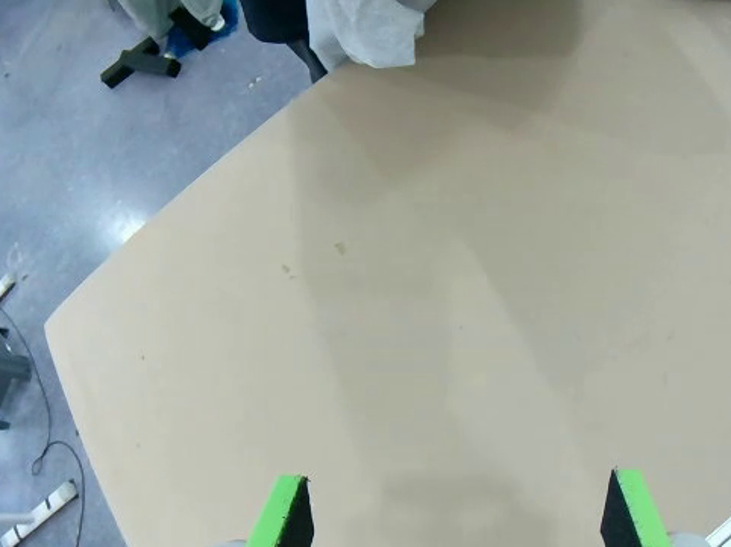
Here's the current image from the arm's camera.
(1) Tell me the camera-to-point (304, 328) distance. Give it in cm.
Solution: Around 50.5 cm.
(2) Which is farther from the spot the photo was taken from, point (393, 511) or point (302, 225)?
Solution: My answer is point (302, 225).
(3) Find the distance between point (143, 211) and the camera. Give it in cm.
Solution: 180.3 cm.
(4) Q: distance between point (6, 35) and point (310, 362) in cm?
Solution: I get 349.3 cm.
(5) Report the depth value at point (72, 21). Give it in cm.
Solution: I'd say 241.1 cm.
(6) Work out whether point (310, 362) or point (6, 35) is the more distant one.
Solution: point (6, 35)
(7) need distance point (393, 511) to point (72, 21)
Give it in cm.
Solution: Just about 297.2 cm.
